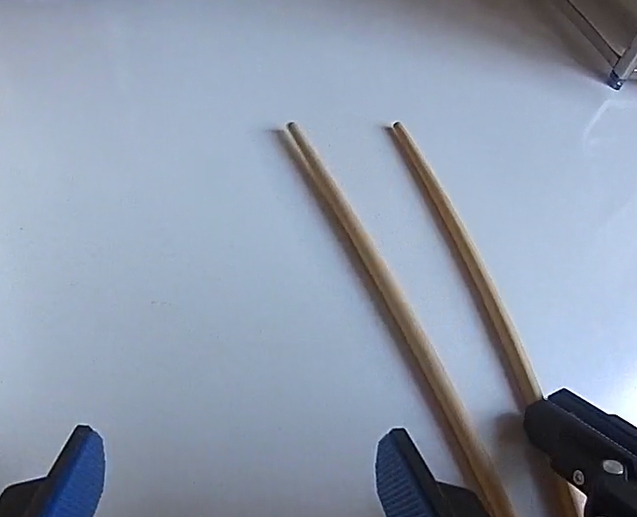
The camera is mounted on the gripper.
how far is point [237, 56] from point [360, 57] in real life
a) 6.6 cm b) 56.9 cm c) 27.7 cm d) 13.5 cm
a)
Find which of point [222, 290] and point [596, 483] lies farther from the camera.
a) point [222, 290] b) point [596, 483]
a)
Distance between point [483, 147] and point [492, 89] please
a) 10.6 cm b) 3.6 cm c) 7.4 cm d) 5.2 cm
d)
